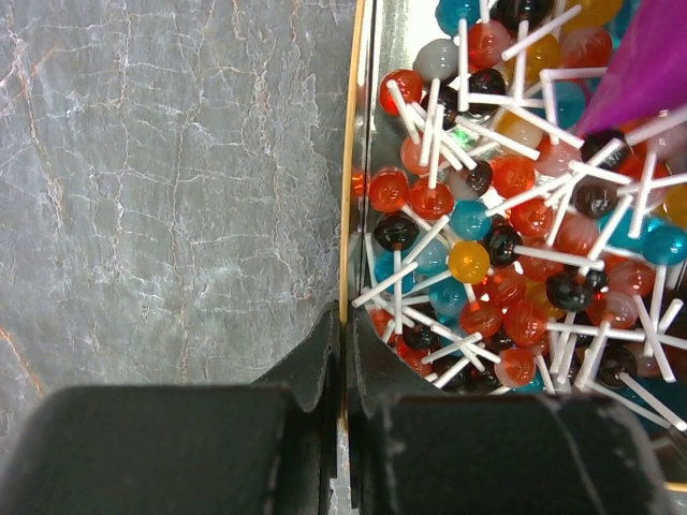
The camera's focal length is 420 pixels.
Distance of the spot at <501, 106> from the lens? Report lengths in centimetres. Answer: 13.5
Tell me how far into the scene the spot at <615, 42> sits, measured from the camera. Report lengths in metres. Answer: 0.128
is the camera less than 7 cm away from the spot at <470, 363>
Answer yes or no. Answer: no
